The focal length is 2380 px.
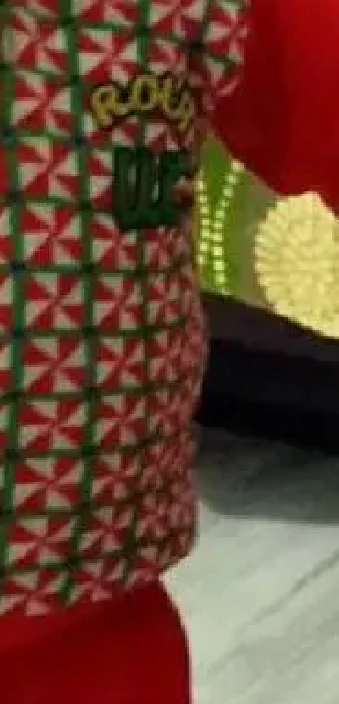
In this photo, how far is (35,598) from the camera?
828mm

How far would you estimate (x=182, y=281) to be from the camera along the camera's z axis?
0.85 m

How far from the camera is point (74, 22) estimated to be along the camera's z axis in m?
0.80

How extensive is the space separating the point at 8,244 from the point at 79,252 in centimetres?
3

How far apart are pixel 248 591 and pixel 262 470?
7.9 inches

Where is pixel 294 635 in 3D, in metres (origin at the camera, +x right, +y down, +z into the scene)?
(0.08, 0.18, 1.55)

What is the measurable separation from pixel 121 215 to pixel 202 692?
710 mm

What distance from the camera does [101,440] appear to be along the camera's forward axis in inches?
32.5

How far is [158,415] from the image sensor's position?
846 millimetres

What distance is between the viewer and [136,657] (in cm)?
86

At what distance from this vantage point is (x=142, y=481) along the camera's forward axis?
0.85 m

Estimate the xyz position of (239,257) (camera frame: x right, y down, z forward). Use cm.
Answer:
(5, -6, 157)

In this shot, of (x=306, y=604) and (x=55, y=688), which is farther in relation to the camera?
(x=306, y=604)

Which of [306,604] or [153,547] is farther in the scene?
[306,604]

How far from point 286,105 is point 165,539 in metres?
0.16

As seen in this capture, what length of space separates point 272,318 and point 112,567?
2.65 ft

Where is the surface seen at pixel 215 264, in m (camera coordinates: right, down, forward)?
(0.03, -0.06, 1.57)

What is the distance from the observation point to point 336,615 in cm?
158

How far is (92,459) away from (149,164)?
104 millimetres

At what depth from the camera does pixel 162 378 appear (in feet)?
2.77

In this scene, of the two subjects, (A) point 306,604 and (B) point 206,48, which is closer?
(B) point 206,48
